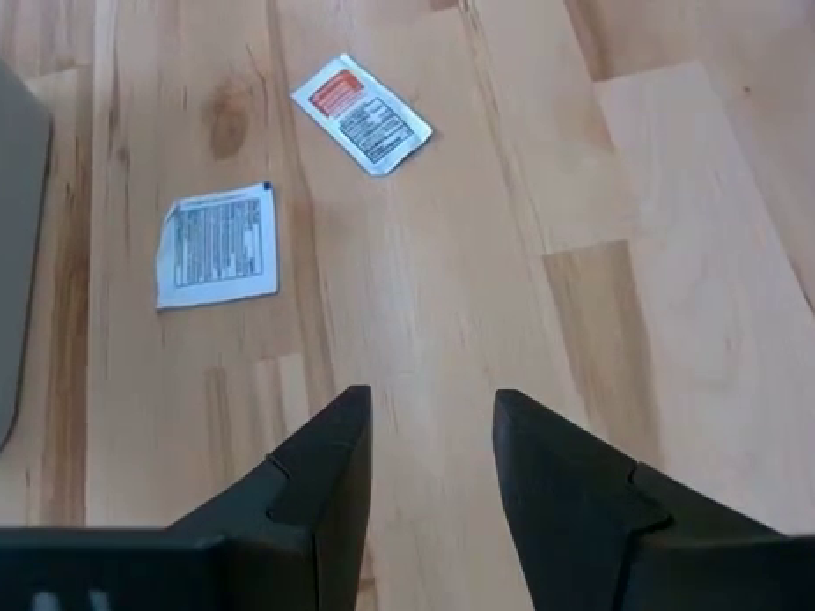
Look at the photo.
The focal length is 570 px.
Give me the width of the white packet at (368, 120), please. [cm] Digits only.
3.2
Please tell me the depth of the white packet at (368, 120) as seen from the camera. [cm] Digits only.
24.3
